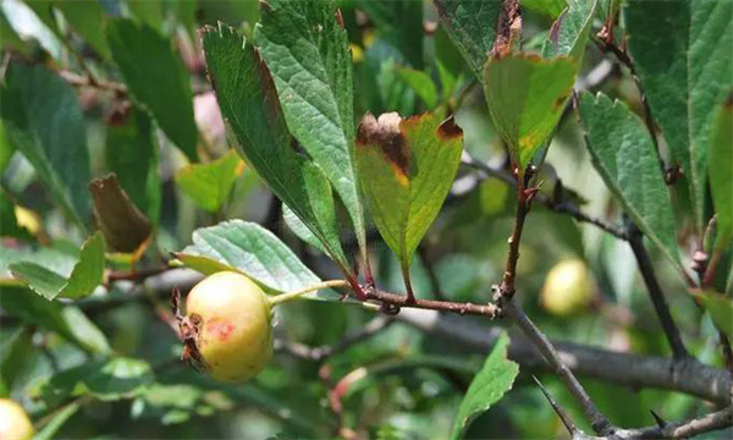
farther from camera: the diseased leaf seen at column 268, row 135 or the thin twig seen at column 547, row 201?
The thin twig is the farther one.
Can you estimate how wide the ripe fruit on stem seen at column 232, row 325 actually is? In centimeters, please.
Approximately 1.6 cm.
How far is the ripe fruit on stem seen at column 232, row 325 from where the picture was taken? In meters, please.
Close to 0.268 m.
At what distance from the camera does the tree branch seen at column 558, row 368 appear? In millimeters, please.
Around 273 mm.
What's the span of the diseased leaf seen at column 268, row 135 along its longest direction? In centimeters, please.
Estimated 4.2 cm.
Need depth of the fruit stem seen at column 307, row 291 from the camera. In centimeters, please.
The camera is 27.9 cm from the fruit stem seen at column 307, row 291.
